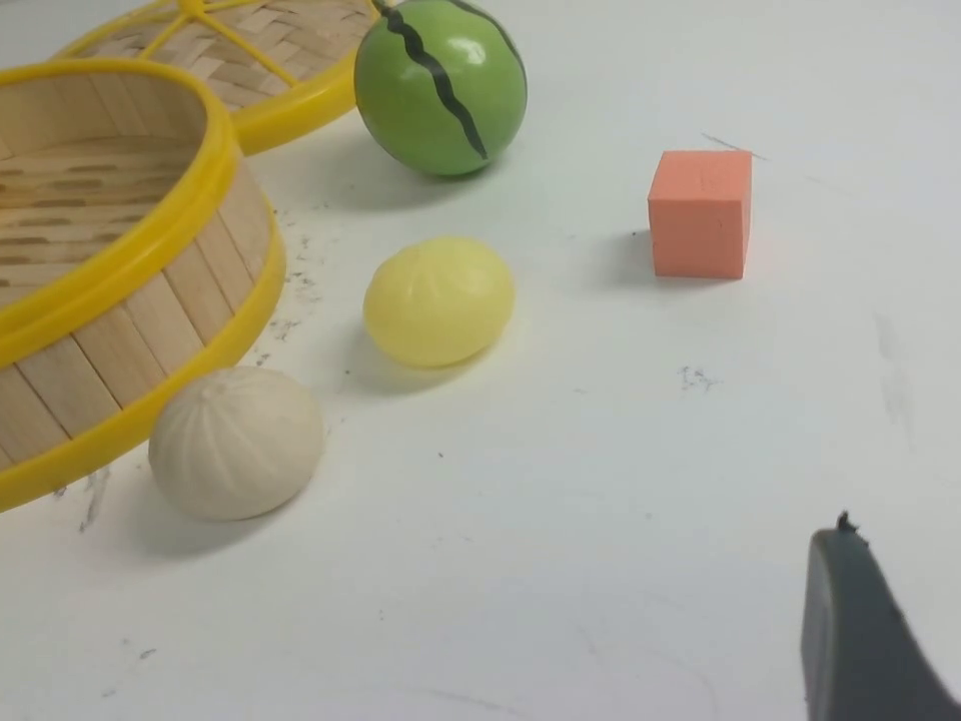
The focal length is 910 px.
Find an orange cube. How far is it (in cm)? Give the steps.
Location: (702, 211)
Endpoints: (697, 277), (701, 150)
Size in pixels = sqrt((701 - 697)^2 + (277 - 150)^2) = 127 px
True size ≈ 4.6 cm
Depth = focal length * true size / size in pixels = 910 * 4.6 / 127 = 33.0 cm
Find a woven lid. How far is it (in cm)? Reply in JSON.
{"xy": [223, 50], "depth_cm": 48.7}
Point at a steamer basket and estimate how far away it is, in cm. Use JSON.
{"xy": [74, 372], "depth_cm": 29.6}
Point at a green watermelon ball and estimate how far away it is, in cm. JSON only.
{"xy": [439, 84], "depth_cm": 36.7}
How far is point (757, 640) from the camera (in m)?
0.23
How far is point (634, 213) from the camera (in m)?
0.38
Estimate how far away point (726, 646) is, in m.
0.23
